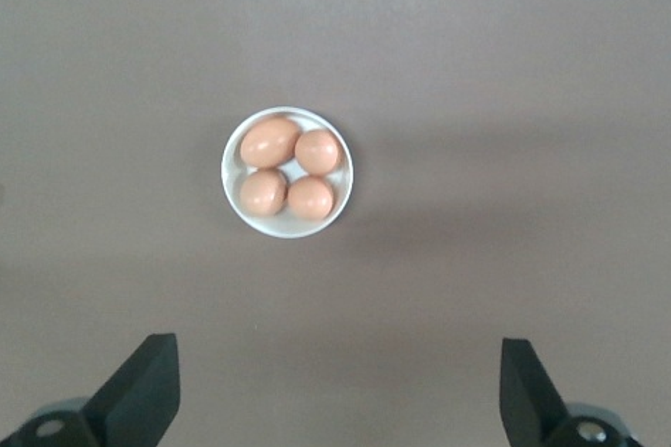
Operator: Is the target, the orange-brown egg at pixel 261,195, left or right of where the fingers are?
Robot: left
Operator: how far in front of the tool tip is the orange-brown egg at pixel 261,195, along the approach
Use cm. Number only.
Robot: 33.1
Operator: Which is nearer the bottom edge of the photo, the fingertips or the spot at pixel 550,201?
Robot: the fingertips
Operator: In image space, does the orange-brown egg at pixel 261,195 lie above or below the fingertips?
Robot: above
